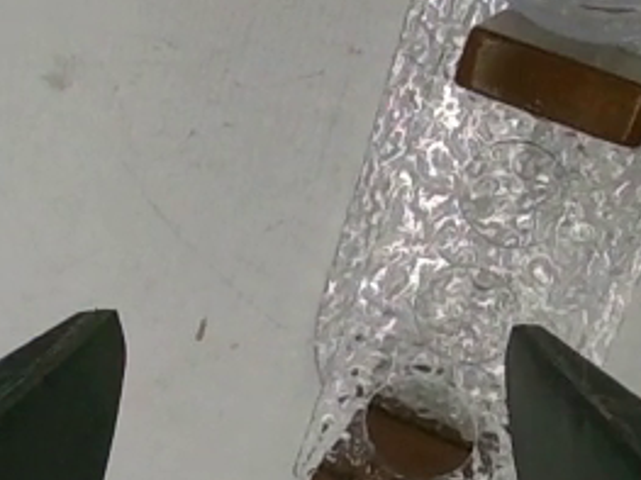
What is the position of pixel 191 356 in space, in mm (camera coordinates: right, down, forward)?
(-59, 54, 446)

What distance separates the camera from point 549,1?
0.888 feet

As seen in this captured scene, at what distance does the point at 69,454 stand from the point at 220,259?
301 millimetres

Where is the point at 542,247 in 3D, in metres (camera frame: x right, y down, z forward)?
(0.088, 0.003, 0.376)

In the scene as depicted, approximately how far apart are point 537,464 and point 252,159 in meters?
0.30

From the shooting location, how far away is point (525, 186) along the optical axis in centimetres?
37.2

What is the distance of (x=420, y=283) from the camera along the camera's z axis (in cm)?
39.6

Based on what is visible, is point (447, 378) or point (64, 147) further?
point (64, 147)

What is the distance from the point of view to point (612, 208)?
0.36 metres

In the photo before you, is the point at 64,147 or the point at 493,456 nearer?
the point at 493,456

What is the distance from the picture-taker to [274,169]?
0.41 metres

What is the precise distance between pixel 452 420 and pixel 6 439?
0.32m

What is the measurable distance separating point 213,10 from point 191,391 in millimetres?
175

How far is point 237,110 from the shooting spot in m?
0.40

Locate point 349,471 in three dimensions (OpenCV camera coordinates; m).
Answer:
(0.011, 0.085, 0.354)

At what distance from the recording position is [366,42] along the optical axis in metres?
0.38

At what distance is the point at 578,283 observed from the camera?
376 mm

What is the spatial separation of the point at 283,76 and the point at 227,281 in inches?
3.78

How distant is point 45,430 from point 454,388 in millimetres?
301

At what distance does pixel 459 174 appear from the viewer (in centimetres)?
37.9
